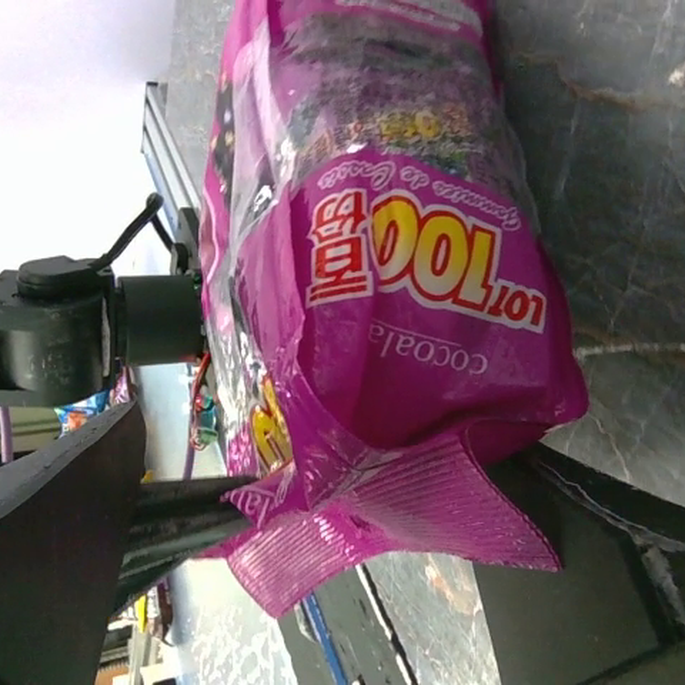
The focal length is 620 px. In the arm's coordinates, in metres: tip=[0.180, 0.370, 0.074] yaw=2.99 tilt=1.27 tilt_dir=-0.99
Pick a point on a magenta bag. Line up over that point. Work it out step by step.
Magenta bag: at (398, 371)
Going straight down, the gripper lands at: (510, 393)
Error right in the picture ≈ 0.049 m (measured in the arm's xy plane; from this camera angle, the point appears left of the landing spot)
Error up in the picture ≈ 0.017 m
Picture right, in the arm's axes = (cos(yaw), sin(yaw)) = (cos(2.99), sin(2.99)) = (-0.989, 0.151)
Picture up, in the arm's axes = (-sin(yaw), cos(yaw)) = (-0.151, -0.989)
Move = error right * picture right + error up * picture up = 0.049 * (-0.989, 0.151) + 0.017 * (-0.151, -0.989) = (-0.051, -0.009) m
Target = tip + move = (0.180, 0.370) + (-0.051, -0.009) = (0.129, 0.361) m
Distance to move = sqrt((-0.051)^2 + (-0.009)^2) = 0.052 m
Lined up before moving (within 0.02 m)? 0.052 >= 0.02, so no
